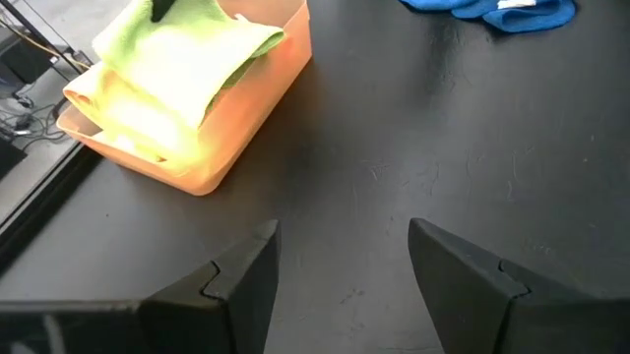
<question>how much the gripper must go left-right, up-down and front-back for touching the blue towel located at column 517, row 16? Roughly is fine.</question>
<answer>Right: 21 cm, then up: 11 cm, then forward: 30 cm.</answer>
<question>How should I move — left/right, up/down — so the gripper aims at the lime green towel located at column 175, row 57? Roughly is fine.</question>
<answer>Left: 16 cm, then up: 6 cm.</answer>
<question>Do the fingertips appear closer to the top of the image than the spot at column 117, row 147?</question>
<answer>No.</answer>
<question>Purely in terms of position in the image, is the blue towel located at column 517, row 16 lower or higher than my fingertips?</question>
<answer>Higher.</answer>
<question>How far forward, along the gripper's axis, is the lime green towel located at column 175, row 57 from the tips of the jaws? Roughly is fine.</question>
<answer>26 cm.</answer>
